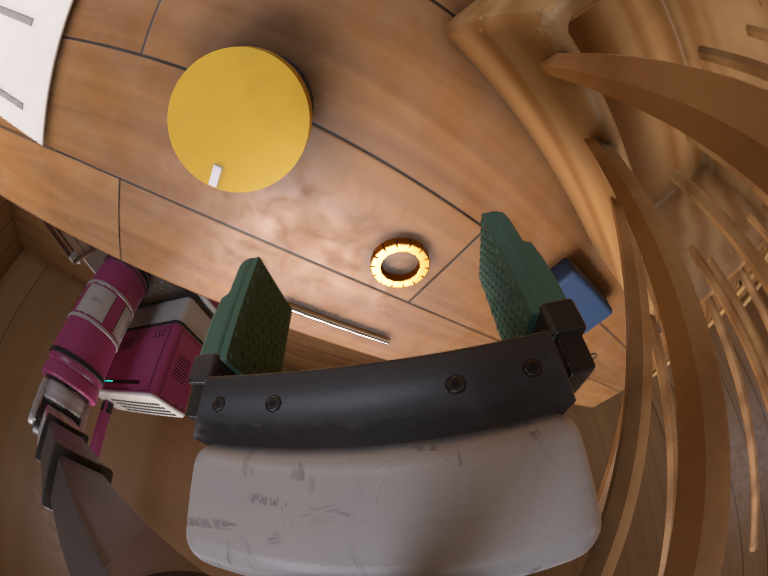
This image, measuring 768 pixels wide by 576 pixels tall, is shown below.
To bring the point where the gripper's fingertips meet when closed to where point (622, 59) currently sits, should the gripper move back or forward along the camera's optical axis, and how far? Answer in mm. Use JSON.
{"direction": "back", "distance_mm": 105}

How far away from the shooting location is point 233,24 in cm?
12.3

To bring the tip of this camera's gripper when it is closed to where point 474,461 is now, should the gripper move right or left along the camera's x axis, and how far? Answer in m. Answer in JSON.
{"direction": "right", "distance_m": 0.021}

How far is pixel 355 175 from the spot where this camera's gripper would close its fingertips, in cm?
11.9

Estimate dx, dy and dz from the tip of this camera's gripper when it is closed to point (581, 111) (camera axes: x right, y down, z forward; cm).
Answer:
(7.5, -5.4, -5.4)

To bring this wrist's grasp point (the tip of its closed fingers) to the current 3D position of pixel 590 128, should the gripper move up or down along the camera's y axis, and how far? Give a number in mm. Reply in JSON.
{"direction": "up", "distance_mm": 50}

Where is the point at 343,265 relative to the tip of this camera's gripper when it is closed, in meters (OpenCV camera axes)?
(-0.035, -0.012, 0.156)

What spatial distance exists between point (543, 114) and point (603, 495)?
0.778 feet

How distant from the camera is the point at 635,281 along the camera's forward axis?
0.270 feet

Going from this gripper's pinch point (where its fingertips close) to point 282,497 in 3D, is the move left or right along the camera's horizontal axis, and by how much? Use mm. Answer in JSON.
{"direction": "left", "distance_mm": 17}

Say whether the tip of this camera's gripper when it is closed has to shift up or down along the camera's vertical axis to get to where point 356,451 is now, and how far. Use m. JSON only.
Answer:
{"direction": "down", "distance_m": 0.044}

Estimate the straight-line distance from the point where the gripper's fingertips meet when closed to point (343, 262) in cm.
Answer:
15.8

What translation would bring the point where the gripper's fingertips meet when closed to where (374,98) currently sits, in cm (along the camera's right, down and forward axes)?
(-0.2, -12.1, 4.5)

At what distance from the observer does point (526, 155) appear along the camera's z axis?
20.7cm

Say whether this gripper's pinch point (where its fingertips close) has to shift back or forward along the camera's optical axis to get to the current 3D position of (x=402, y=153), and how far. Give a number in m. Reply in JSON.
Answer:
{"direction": "forward", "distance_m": 0.077}

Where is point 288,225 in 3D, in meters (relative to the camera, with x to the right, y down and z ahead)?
(-0.084, -0.055, 0.249)

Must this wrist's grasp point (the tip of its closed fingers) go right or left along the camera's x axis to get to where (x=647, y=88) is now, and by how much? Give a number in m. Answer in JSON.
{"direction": "right", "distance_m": 0.039}

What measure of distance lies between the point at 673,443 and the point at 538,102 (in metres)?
0.239

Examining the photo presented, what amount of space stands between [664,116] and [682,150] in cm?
33.2

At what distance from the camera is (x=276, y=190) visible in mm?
223
